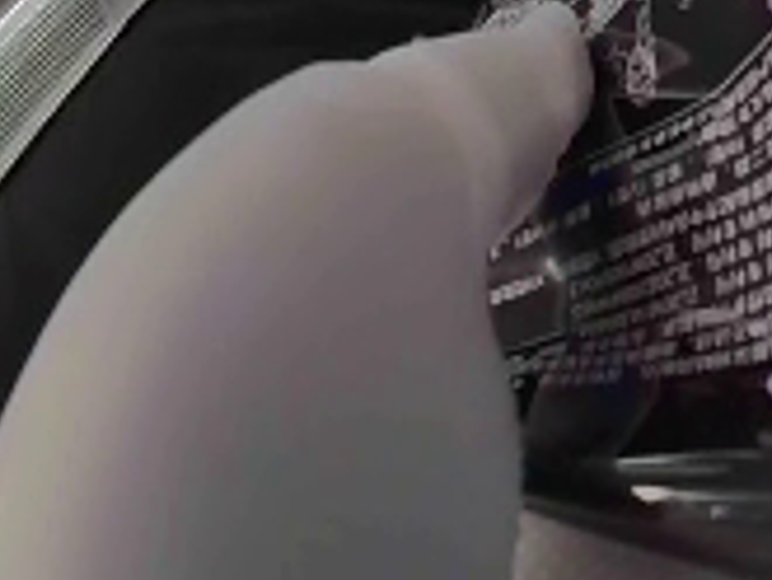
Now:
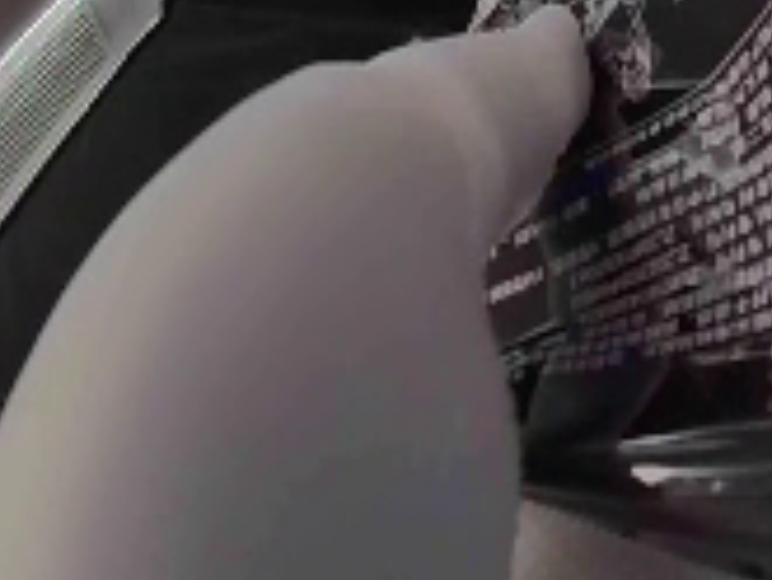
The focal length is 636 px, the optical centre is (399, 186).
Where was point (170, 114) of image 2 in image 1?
[169, 81]
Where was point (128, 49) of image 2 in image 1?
[128, 14]
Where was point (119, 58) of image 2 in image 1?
[118, 22]
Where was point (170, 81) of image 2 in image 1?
[170, 48]
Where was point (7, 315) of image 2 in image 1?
[1, 278]
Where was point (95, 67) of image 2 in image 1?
[95, 32]
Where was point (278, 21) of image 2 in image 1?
out of view
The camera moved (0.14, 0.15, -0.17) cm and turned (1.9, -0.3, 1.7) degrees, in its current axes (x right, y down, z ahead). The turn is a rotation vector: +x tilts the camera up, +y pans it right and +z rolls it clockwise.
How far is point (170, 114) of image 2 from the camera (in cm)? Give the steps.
In image 1: (169, 81)
Lens distortion: too large to triangulate
Depth ≈ 134.2 cm
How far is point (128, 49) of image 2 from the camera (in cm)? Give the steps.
In image 1: (128, 14)
Lens distortion: too large to triangulate
Depth ≈ 154.5 cm
